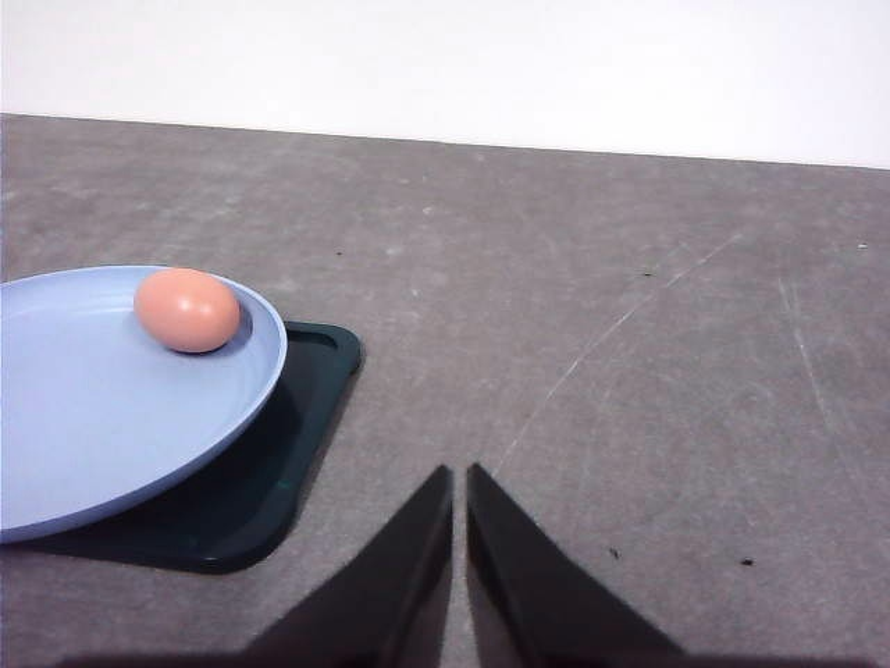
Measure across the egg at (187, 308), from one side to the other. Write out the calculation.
Actual size ≈ 4.5 cm
Edges: (182, 353), (193, 269)
Apparent size = sqrt((193 - 182)^2 + (353 - 269)^2) = 85 px
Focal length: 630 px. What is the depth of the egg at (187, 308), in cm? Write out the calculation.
Distance = focal length * actual size / apparent size = 630 * 4.5 / 85 = 33.4 cm
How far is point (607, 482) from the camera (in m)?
0.285
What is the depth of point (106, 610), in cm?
22.3
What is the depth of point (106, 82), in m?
0.692
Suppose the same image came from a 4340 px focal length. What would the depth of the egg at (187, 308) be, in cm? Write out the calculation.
Distance = focal length * actual size / apparent size = 4340 * 4.5 / 85 = 229.8 cm
